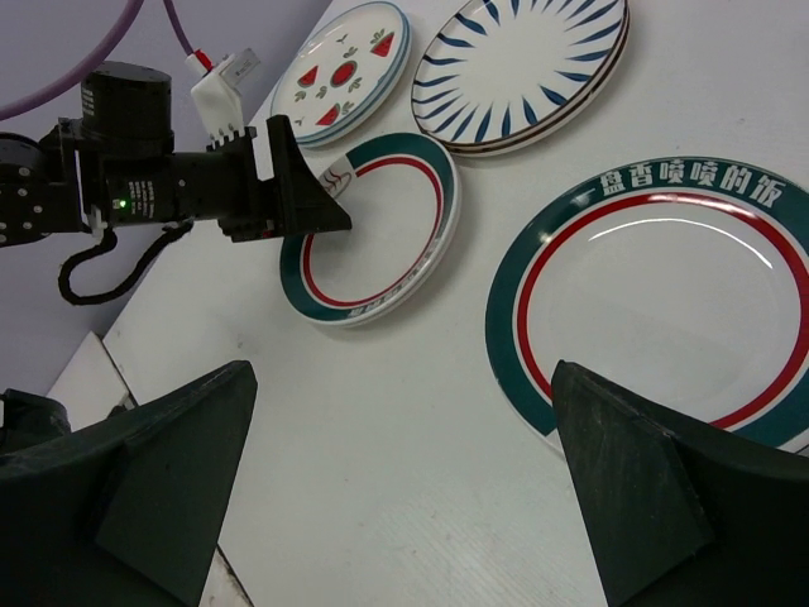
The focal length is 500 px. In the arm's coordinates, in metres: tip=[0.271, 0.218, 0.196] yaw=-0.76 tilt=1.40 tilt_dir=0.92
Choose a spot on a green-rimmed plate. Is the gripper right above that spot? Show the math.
Green-rimmed plate: pixel (397, 186)
Going straight down, the gripper lands at: (577, 474)
Error right in the image ≈ -0.117 m
Error up in the image ≈ 0.265 m
Image right, in the arm's axes = (cos(yaw), sin(yaw)) = (cos(-0.76), sin(-0.76)) = (0.725, -0.689)
Image up, in the arm's axes = (-sin(yaw), cos(yaw)) = (0.689, 0.725)
Move = error right × image right + error up × image up = -0.117 × (0.725, -0.689) + 0.265 × (0.689, 0.725) = (0.098, 0.273) m
Goal = tip + move = (0.271, 0.218) + (0.098, 0.273) = (0.369, 0.491) m
Distance to move = √(0.098² + 0.273²) = 0.290 m
Lined up (within 0.02 m)? 0.290 ≥ 0.02, so no
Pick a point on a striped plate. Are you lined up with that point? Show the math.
Striped plate: pixel (512, 66)
Going straight down, the gripper lands at: (577, 474)
Error right in the image ≈ 0.007 m (measured in the arm's xy plane; from this camera angle, the point appears left of the landing spot)
Error up in the image ≈ 0.346 m
Image right, in the arm's axes = (cos(yaw), sin(yaw)) = (cos(-0.76), sin(-0.76)) = (0.725, -0.689)
Image up, in the arm's axes = (-sin(yaw), cos(yaw)) = (0.689, 0.725)
Move = error right × image right + error up × image up = 0.007 × (0.725, -0.689) + 0.346 × (0.689, 0.725) = (0.243, 0.246) m
Goal = tip + move = (0.271, 0.218) + (0.243, 0.246) = (0.514, 0.464) m
Distance to move = √(0.243² + 0.246²) = 0.346 m
Lined up (within 0.02 m)? 0.346 ≥ 0.02, so no
